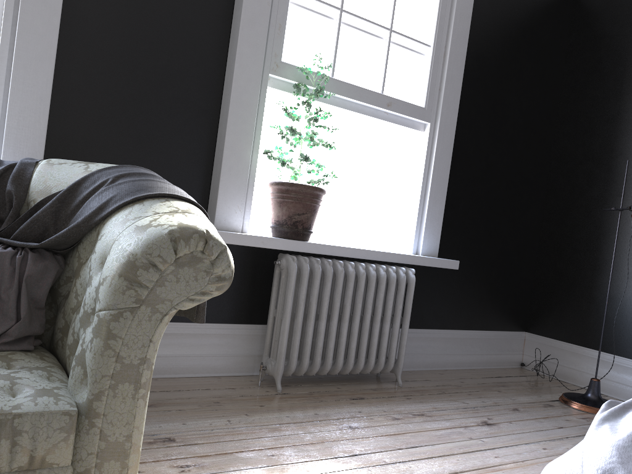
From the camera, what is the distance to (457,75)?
414 centimetres

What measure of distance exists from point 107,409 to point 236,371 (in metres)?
2.04

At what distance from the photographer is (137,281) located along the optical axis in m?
1.50

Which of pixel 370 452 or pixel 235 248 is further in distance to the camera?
pixel 235 248

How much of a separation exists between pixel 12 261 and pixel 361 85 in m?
2.59

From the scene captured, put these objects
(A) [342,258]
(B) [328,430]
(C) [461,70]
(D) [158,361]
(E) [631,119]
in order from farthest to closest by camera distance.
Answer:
(E) [631,119] → (C) [461,70] → (A) [342,258] → (D) [158,361] → (B) [328,430]

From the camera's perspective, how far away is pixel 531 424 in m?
3.31

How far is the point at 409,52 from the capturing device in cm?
395

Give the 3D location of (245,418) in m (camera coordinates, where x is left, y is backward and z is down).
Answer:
(0.35, -2.75, 0.86)

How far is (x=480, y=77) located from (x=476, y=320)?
2029mm

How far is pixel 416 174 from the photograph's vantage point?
13.6 feet

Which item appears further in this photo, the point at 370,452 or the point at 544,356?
the point at 544,356

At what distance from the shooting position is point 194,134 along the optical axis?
3246mm

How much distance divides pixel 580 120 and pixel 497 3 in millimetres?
1272

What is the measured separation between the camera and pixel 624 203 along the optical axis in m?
4.44

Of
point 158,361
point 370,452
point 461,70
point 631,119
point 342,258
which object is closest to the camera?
point 370,452

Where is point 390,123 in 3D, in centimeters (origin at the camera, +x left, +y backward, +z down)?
(-54, -398, -90)

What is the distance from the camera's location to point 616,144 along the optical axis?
455 cm

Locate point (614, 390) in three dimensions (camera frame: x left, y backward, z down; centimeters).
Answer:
(-236, -432, 113)

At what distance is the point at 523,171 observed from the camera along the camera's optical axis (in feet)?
16.0

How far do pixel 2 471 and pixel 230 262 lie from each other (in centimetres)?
78

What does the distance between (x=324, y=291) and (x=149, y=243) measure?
1973 millimetres

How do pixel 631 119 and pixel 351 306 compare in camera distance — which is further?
pixel 631 119
